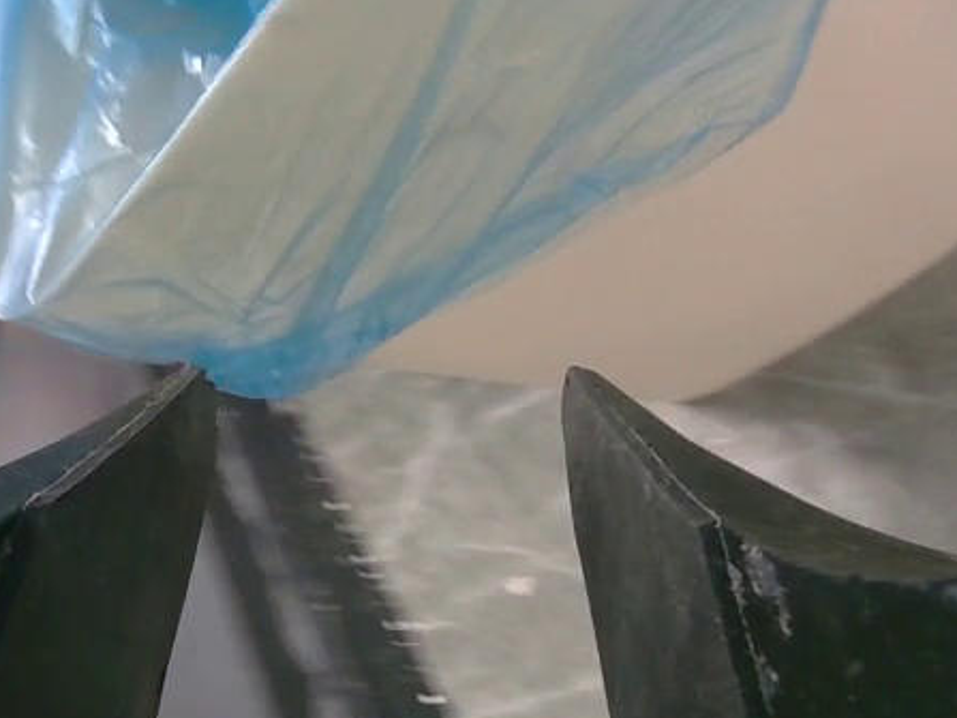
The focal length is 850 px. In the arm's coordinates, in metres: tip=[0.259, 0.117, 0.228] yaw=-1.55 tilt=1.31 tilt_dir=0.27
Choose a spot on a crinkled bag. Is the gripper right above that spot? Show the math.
Crinkled bag: pixel (324, 39)
Going straight down, the gripper lands at: (821, 486)
Error right in the picture ≈ 0.027 m (measured parallel to the ground, though from here the point appears left of the landing spot)
Error up in the picture ≈ 0.038 m
Picture right, in the arm's axes = (cos(yaw), sin(yaw)) = (cos(-1.55), sin(-1.55)) = (0.021, -1.000)
Picture up, in the arm's axes = (-sin(yaw), cos(yaw)) = (1.000, 0.021)
Move = error right × picture right + error up × picture up = 0.027 × (0.021, -1.000) + 0.038 × (1.000, 0.021) = (0.039, -0.026) m
New position = tip + move = (0.259, 0.117) + (0.039, -0.026) = (0.298, 0.091) m
Length of the move = √(0.039² + (-0.026)²) = 0.047 m
Lined up (within 0.02 m)? 0.047 ≥ 0.02, so no
